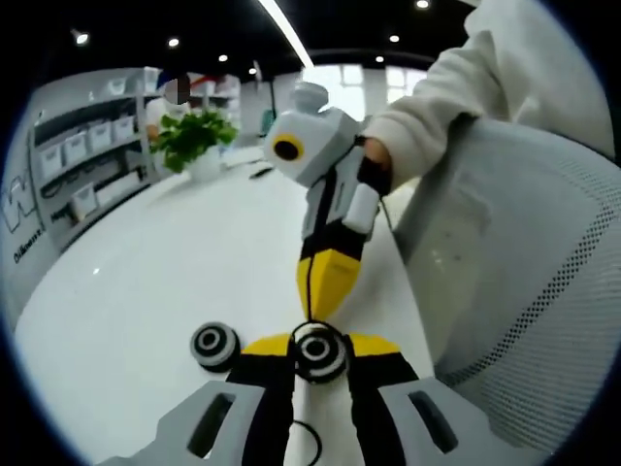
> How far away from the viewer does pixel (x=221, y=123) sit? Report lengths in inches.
About 25.3 inches.
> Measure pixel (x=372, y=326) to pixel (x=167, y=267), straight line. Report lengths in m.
Around 0.289 meters.
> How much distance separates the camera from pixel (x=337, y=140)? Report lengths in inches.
About 6.0 inches.
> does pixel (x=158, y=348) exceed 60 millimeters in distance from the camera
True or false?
True
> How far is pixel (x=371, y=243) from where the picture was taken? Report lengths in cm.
Estimated at 26.8 centimeters.
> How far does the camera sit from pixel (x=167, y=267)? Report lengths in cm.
Roughly 25.1 centimeters.
